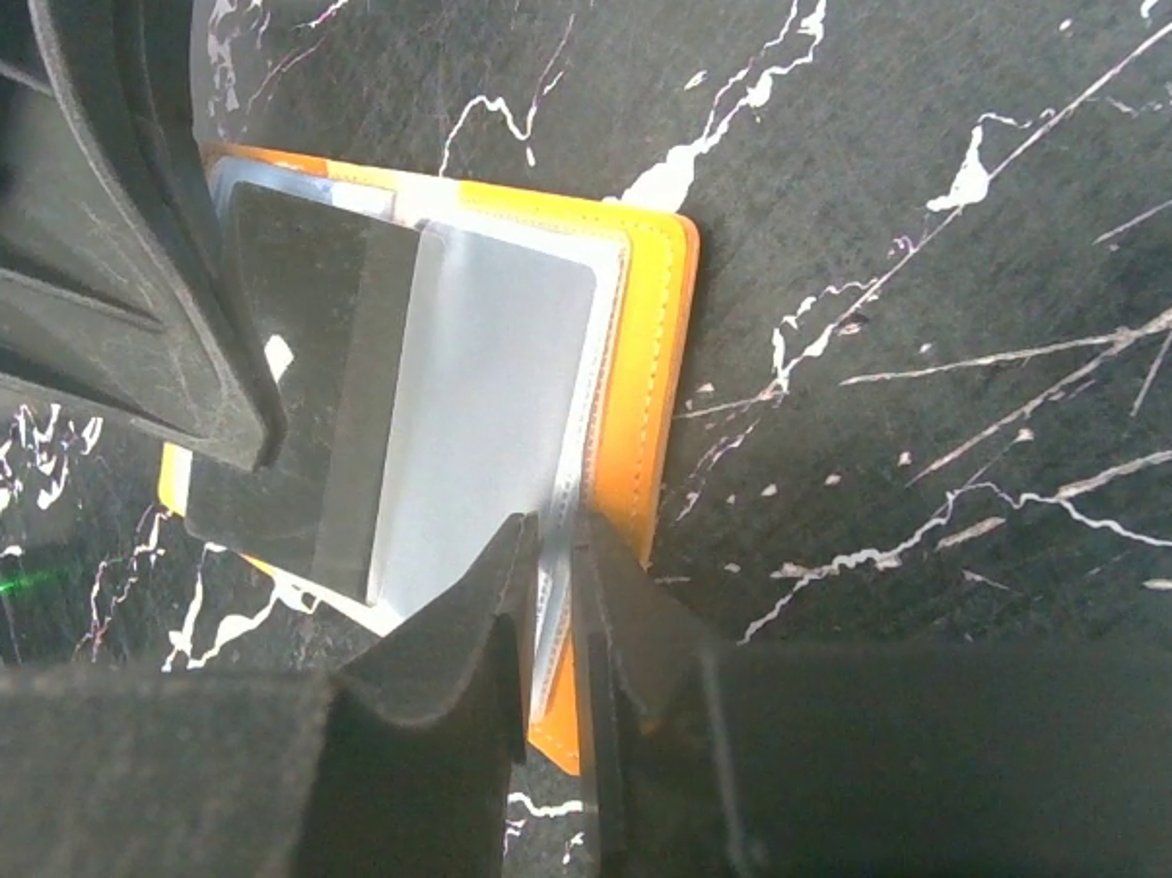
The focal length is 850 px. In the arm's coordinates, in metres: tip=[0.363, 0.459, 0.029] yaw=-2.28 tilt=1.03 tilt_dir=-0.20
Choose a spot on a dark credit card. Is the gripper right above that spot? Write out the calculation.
Dark credit card: pixel (292, 362)
Spot straight below the gripper: (564, 526)
Offset right in the picture ≈ -0.077 m
Offset up in the picture ≈ 0.031 m
Picture right, in the arm's axes = (cos(yaw), sin(yaw)) = (cos(-2.28), sin(-2.28)) = (-0.651, -0.759)
Picture up, in the arm's axes = (-sin(yaw), cos(yaw)) = (0.759, -0.651)
Move = offset right × picture right + offset up × picture up = -0.077 × (-0.651, -0.759) + 0.031 × (0.759, -0.651) = (0.074, 0.038) m
Target = tip + move = (0.363, 0.459) + (0.074, 0.038) = (0.437, 0.497) m
Distance to move = √(0.074² + 0.038²) = 0.083 m
Lined up (within 0.02 m)? 0.083 ≥ 0.02, so no
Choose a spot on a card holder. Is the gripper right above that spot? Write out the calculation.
Card holder: pixel (654, 375)
Spot straight below the gripper: (564, 526)
Offset right in the picture ≈ 0.020 m
Offset up in the picture ≈ 0.026 m
Picture right, in the arm's axes = (cos(yaw), sin(yaw)) = (cos(-2.28), sin(-2.28)) = (-0.651, -0.759)
Picture up, in the arm's axes = (-sin(yaw), cos(yaw)) = (0.759, -0.651)
Move = offset right × picture right + offset up × picture up = 0.020 × (-0.651, -0.759) + 0.026 × (0.759, -0.651) = (0.007, -0.032) m
Target = tip + move = (0.363, 0.459) + (0.007, -0.032) = (0.370, 0.427) m
Distance to move = √(0.007² + (-0.032)²) = 0.033 m
Lined up (within 0.02 m)? 0.033 ≥ 0.02, so no
